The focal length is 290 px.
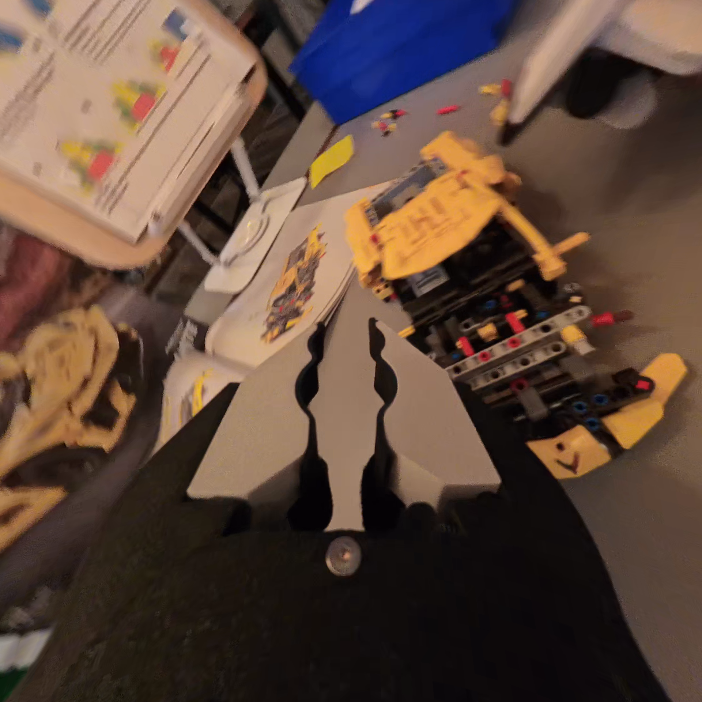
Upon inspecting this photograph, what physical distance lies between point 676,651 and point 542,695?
130 millimetres

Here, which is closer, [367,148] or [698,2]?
[698,2]

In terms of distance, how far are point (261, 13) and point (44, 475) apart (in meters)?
2.22

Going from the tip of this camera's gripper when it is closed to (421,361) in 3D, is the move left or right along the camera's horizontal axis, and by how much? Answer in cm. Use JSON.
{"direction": "right", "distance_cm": 2.5}

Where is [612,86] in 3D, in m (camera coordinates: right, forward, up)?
(0.135, 0.151, 0.136)

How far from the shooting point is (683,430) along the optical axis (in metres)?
0.13

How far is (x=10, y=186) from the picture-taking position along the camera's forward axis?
29.3 centimetres

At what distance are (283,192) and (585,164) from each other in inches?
17.16

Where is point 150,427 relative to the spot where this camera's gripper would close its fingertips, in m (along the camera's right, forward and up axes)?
(-0.262, 0.232, -0.115)

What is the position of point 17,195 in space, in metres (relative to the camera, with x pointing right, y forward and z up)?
(-0.334, 0.295, 0.156)

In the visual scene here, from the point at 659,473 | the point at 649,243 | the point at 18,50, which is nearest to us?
the point at 659,473

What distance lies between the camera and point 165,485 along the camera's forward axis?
0.211 ft

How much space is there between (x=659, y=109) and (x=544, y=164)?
64mm

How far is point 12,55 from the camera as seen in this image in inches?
11.40

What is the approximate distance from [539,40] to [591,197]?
9.05 inches

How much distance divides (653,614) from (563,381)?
0.294ft

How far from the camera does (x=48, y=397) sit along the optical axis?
31.5cm

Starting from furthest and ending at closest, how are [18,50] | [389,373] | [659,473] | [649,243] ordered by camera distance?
[18,50], [649,243], [659,473], [389,373]

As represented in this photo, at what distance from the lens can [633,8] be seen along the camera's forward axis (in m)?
0.12

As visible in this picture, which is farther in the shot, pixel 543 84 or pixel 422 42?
pixel 422 42

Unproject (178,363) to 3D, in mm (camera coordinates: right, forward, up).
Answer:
(-211, 362, -15)

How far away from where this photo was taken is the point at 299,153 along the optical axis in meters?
0.56

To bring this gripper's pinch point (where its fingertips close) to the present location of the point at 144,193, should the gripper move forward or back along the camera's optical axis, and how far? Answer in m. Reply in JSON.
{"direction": "forward", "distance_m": 0.183}

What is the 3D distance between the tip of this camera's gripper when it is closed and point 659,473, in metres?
0.15

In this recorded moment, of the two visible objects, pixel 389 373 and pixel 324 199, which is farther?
pixel 324 199

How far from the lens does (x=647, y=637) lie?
0.11 meters

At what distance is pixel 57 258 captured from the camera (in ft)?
1.05
